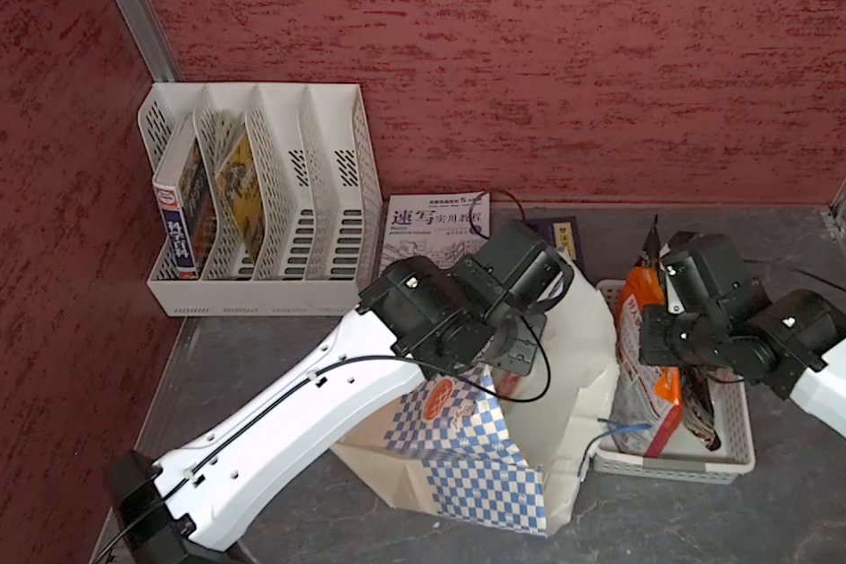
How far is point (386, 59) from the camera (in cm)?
102.4
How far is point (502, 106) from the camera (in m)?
1.098
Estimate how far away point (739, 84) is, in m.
1.066
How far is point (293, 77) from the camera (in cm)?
105.4
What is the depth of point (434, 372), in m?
0.486
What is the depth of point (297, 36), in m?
0.999
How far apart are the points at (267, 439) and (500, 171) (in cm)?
85.1
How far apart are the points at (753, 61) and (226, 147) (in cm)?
84.0
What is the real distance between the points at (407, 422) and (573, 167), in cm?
63.2
